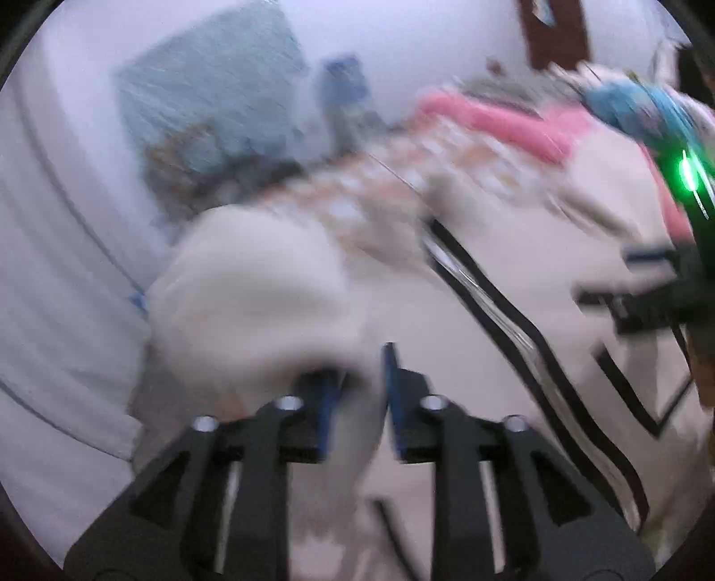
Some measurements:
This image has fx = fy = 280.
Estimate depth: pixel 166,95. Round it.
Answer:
Roughly 47 in from the viewpoint.
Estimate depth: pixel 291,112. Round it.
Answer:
Roughly 65 in from the viewpoint.
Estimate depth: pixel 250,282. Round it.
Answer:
Roughly 4 in from the viewpoint.
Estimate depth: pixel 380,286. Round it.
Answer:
Roughly 12 in from the viewpoint.
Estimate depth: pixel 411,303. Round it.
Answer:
Roughly 11 in from the viewpoint.
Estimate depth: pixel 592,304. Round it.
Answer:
Roughly 6 in from the viewpoint.
